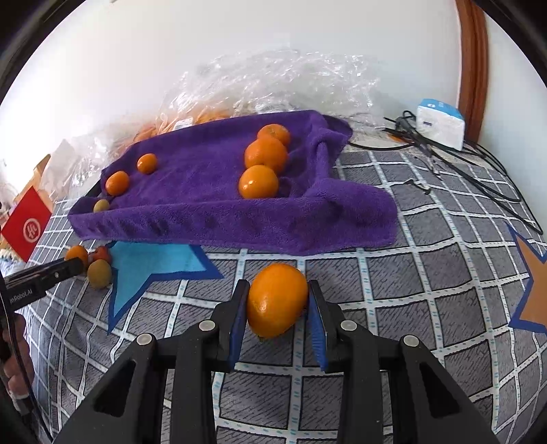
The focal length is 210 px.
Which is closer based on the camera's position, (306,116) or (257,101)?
(306,116)

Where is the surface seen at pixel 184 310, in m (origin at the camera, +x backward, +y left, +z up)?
(-0.127, 0.064, -0.054)

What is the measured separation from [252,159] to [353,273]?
134mm

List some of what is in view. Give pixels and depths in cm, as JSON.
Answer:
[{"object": "larger orange", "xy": [277, 299], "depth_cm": 9.7}]

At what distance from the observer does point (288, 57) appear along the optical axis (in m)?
0.298

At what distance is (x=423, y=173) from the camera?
0.192 meters

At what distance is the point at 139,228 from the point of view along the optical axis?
161 millimetres

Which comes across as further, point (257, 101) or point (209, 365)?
point (257, 101)

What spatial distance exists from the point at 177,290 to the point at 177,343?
78mm

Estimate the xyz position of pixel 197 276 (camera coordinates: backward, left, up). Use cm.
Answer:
(-14.6, 6.0, -3.3)

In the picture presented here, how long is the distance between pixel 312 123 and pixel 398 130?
0.164 metres

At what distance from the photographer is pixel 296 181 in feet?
0.630

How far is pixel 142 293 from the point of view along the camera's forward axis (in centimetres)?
14.0

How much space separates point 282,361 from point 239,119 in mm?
302

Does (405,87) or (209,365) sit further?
(405,87)

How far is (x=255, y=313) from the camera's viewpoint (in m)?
0.096

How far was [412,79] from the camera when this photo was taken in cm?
29.7

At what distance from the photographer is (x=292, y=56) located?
11.67 inches
